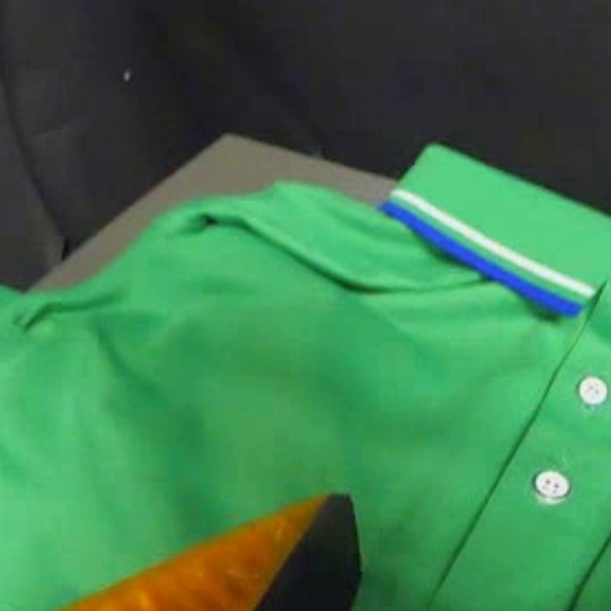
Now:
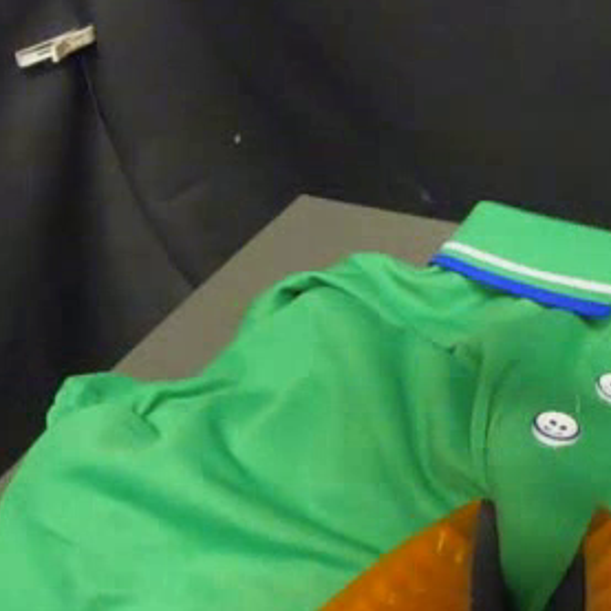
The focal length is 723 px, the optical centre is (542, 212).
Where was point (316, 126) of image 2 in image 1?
[209, 73]
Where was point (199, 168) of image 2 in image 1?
[80, 104]
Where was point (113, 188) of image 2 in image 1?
out of view
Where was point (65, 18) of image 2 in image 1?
out of view
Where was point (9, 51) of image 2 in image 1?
out of view
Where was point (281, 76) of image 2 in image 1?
[183, 16]
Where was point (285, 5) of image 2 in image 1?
out of view
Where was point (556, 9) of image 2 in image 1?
out of view
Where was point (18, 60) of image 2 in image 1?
out of view
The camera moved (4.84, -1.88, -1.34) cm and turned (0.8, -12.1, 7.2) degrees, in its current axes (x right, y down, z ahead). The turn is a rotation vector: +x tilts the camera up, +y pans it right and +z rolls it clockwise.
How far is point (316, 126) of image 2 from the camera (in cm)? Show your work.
Match in image 1: (209, 73)
Lens distortion: too large to triangulate
Depth by eye ≈ 108.1 cm
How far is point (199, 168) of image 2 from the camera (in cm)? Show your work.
Match in image 1: (80, 104)
Lens distortion: too large to triangulate
Depth by eye ≈ 120.0 cm
